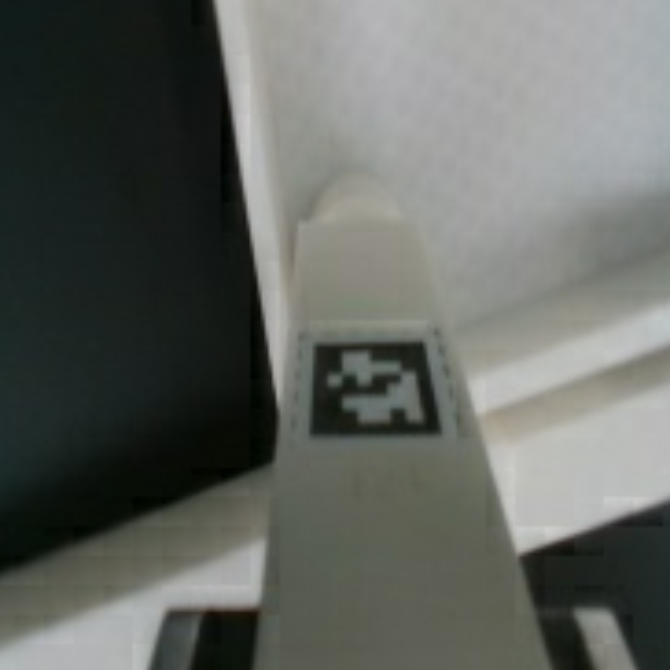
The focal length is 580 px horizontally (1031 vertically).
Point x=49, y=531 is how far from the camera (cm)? 19.8 centimeters
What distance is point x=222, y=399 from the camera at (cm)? 19.0 centimeters
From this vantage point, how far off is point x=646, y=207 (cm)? 18.0 centimeters
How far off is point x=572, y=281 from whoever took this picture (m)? 0.183 meters
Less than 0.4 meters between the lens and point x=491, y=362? yes
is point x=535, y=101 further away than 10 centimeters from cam yes
